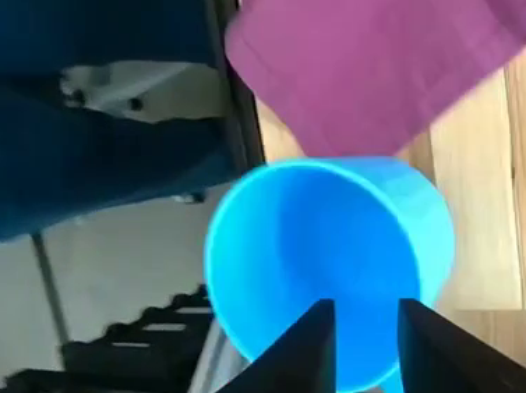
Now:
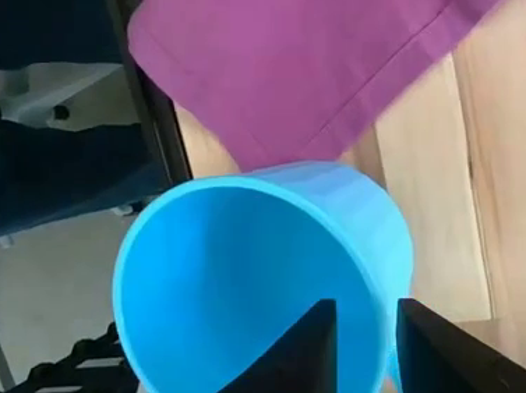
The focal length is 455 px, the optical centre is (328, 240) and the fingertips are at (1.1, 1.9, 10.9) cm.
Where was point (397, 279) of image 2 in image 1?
[438, 267]
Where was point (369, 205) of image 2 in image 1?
[419, 198]
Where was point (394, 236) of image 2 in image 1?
[438, 228]
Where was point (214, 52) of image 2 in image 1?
[295, 56]
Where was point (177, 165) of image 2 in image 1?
[253, 154]
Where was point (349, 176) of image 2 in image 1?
[403, 170]
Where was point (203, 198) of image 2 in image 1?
[285, 178]
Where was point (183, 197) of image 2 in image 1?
[267, 176]
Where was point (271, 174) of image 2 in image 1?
[339, 162]
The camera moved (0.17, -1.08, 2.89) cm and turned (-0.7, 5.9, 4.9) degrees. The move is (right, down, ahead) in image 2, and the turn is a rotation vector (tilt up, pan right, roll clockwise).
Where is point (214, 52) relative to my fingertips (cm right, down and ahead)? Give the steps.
In image 1: (295, 56)
Lens distortion: small, but the point shifts too little to triangulate reliably
Depth by eye ≈ 18.9 cm
Right of the camera = (x − centre x) × depth ÷ focal length = (214 − 328) × 18.9 ÷ 455 = -4.7 cm
Down from the camera = (y − centre y) × depth ÷ focal length = (52 − 240) × 18.9 ÷ 455 = -7.8 cm
From the fingertips = (right, down, depth) − fingertips = (-4.7, -7.8, 18.9) − (1.1, 1.9, 10.9) = (-5.8, -9.7, 8.0) cm
Would the fingertips close on that exact spot? no
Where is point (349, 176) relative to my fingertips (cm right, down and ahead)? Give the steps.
In image 1: (403, 170)
Lens distortion: small
Without the rotation = (403, 170) rotated by (0.7, -5.9, -4.9) degrees = (349, 161)
Shift in y = 161 − 176 = -15 px
Pixels from centre = 161 − 240 = -79 px
Depth = (focal length × move down − pixels from centre × move ahead) ÷ shift = (455 × (-1.08) − (-79) × 2.89) ÷ (-15) = (-491.4 − (-228.31)) ÷ (-15) = -263.09 ÷ (-15) = 17.5 cm
Right of the camera = (x − centre x) × depth ÷ focal length = (349 − 328) × 17.5 ÷ 455 = 0.8 cm
Down from the camera = (y − centre y) × depth ÷ focal length = (176 − 240) × 17.5 ÷ 455 = -2.5 cm
From the fingertips = (right, down, depth) − fingertips = (0.8, -2.5, 17.5) − (1.1, 1.9, 10.9) = (-0.3, -4.4, 6.6) cm
Would the fingertips close on that exact spot? no
